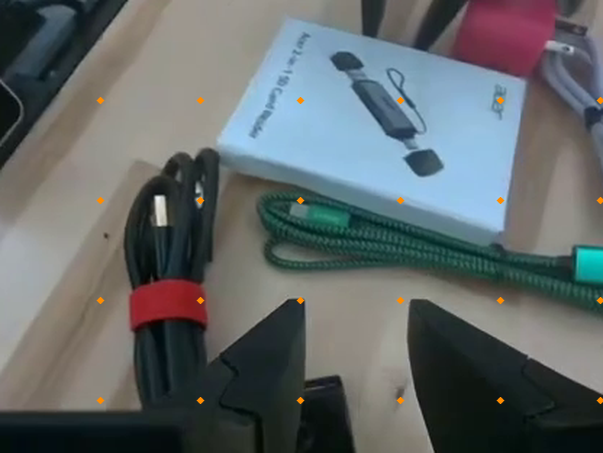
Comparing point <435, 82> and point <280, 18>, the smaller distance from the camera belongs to point <435, 82>.
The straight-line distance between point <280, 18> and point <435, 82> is 9.3 cm.
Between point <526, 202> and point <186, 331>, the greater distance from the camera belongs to point <526, 202>.
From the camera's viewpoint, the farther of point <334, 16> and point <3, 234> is point <334, 16>.
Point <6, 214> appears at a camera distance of 20.7 cm.
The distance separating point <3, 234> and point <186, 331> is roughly 10.2 cm.
